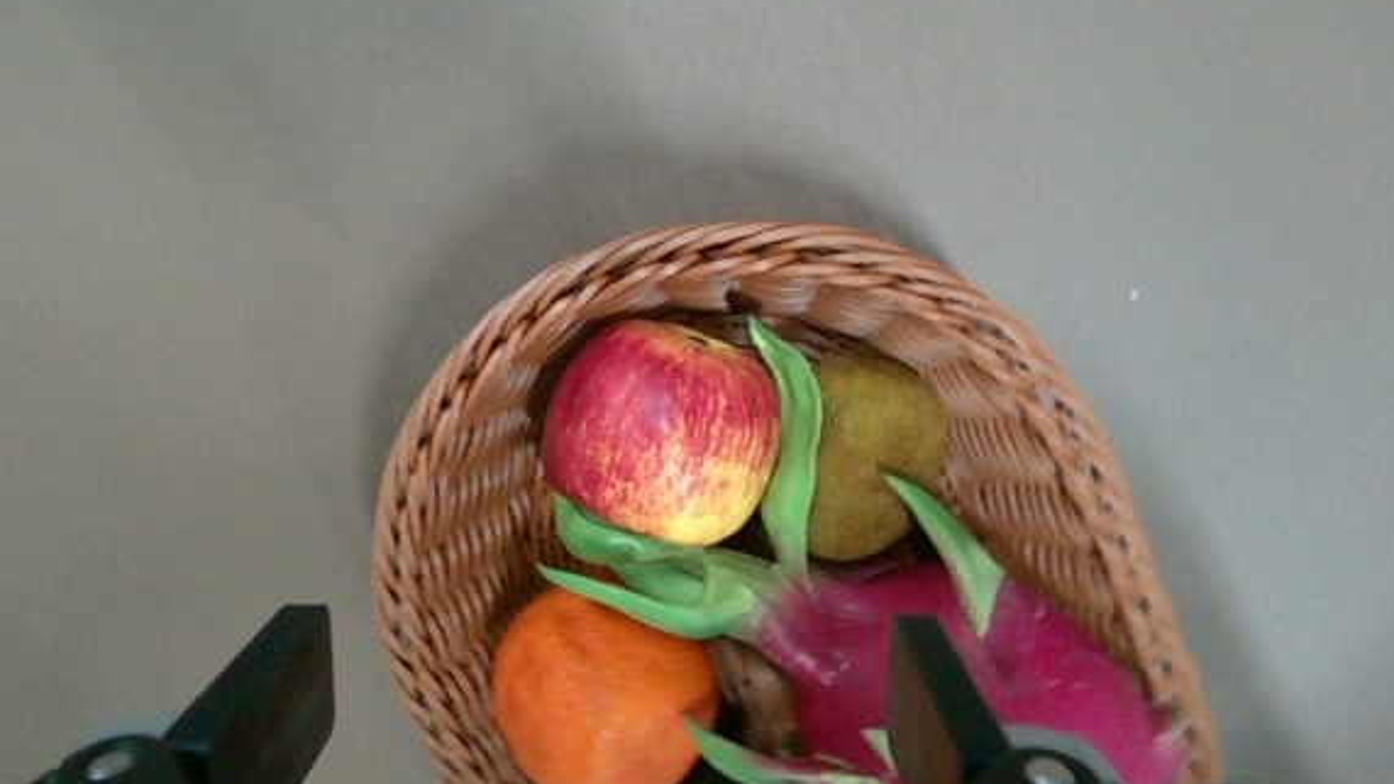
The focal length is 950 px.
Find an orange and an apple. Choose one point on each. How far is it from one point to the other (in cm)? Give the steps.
Orange: pixel (596, 689), depth ~ 29.7 cm
Apple: pixel (660, 416), depth ~ 27.2 cm
Difference across the image ~ 9.1 cm
Depth difference = 29.7 - 27.2 = 2.5 cm
Straight-line distance = sqrt(difference across the image**2 + depth difference**2) = sqrt(9.1**2 + 2.5**2) = 9.4 cm
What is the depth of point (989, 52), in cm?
33.0
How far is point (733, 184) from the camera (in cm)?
34.2
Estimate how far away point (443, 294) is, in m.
0.353
